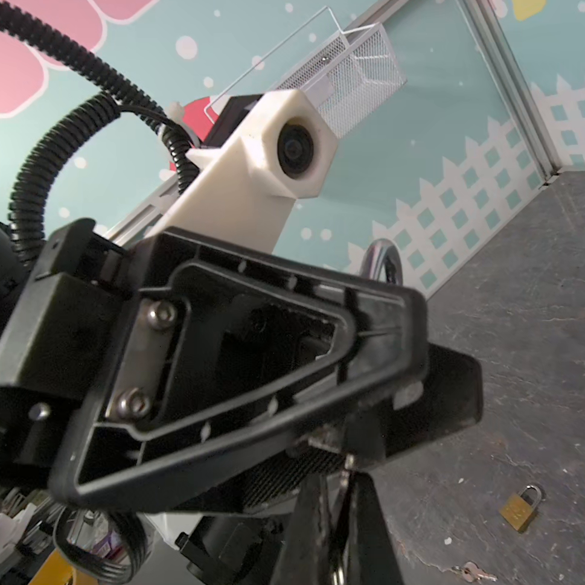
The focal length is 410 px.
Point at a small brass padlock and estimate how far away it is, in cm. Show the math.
Position in the image: (519, 511)
Edges: (509, 524), (538, 486)
Apparent size = √((538 - 509)² + (524 - 486)²) = 48 px
Real size ≈ 4.4 cm
Distance = focal length × real size / apparent size = 410 × 4.4 / 48 = 37.6 cm
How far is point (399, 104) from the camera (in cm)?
73.9
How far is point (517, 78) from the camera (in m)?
0.77
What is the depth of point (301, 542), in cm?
7.2
